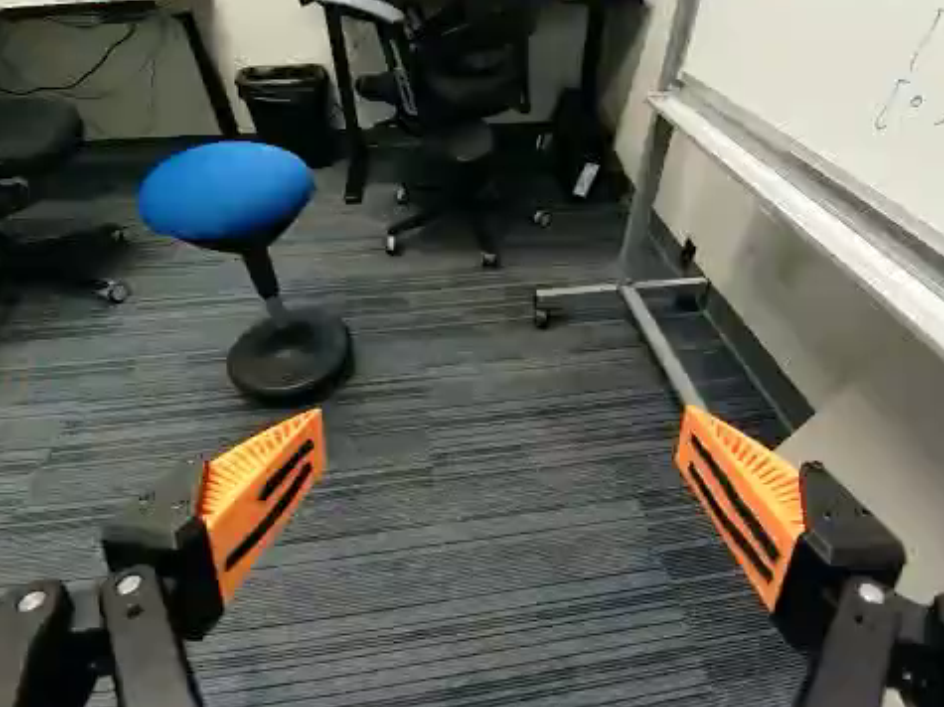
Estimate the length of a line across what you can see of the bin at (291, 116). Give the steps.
Real size: about 34.2 cm
Edges: (253, 121), (332, 111)
Size in the image = sqrt((332 - 253)^2 + (121 - 111)^2) = 80 px
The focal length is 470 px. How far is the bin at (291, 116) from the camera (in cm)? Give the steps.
Depth = focal length * real size / size in the image = 470 * 34.2 / 80 = 200.9 cm
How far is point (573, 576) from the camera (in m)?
0.930
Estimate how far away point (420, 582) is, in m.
0.919
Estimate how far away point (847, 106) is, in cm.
63.0
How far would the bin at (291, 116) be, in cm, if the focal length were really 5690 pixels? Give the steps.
Depth = focal length * real size / size in the image = 5690 * 34.2 / 80 = 2432.5 cm
